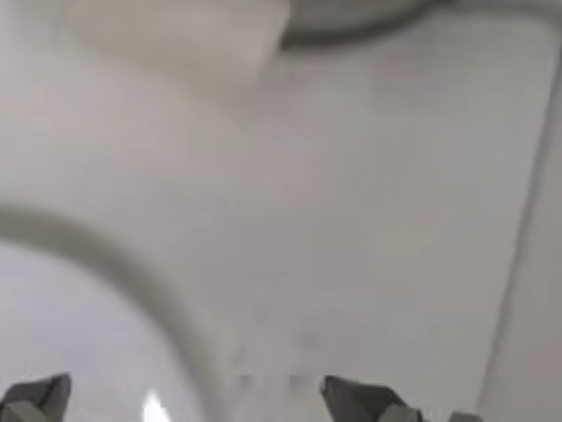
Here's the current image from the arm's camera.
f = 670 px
**how much behind the spot at pixel (49, 364) is the spot at pixel (307, 266)
Report lengths in centimeters.**
Roughly 8.0 cm.

**Could you tell me how far apart the spot at pixel (49, 364) and the spot at pixel (402, 181) really are? Report lengths in centimeters.**
Roughly 28.6 cm.

**The spot at pixel (435, 159) — depth? Report lengths in centimeters.**
Roughly 53.4 cm.

**What depth does the camera see the spot at pixel (147, 39) at? Report lengths in centimeters.**
Roughly 26.5 cm.

**Let me check the distance from the spot at pixel (449, 339) to the spot at pixel (293, 226). Report lengths in centimeters.**
Roughly 15.2 cm.

**how far away is the spot at pixel (293, 226) from the camera in this shot
Report lengths in centimeters.**
Roughly 48.7 cm.

